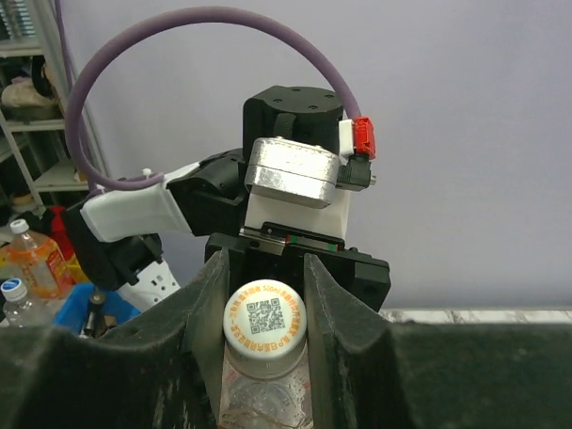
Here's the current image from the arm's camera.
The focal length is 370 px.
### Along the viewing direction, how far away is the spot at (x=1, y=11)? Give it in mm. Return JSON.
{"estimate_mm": 1778}

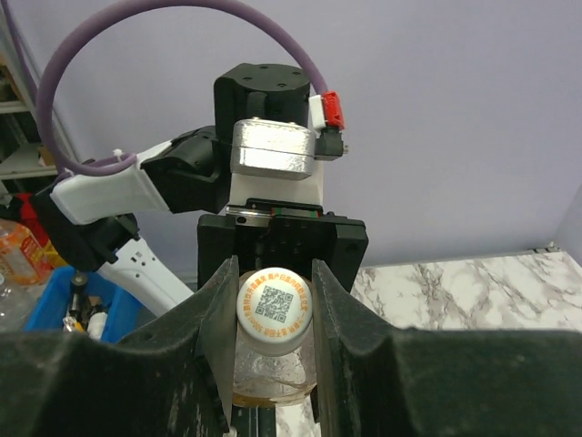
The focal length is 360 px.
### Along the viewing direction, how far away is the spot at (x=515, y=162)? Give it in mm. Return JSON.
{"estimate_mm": 737}

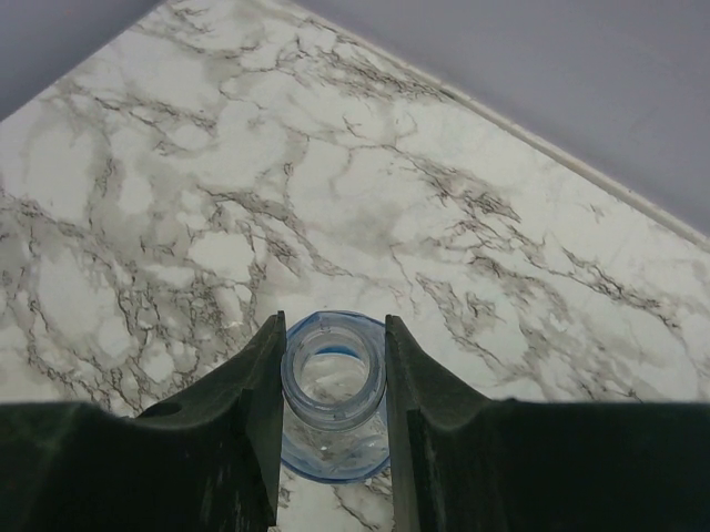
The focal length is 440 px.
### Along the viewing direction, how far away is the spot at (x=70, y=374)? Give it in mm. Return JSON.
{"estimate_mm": 321}

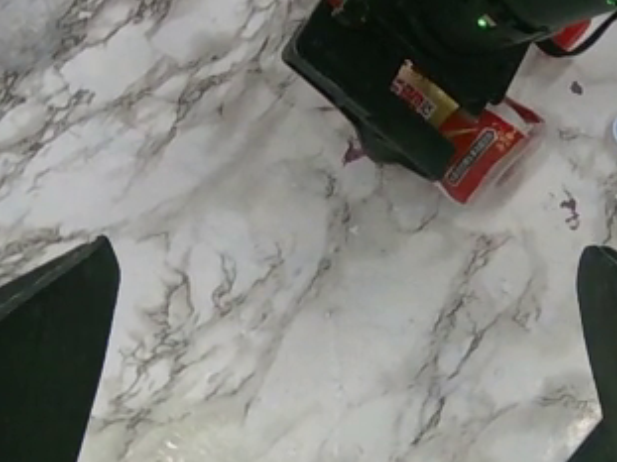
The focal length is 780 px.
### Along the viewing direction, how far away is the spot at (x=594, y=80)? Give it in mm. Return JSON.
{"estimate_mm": 483}

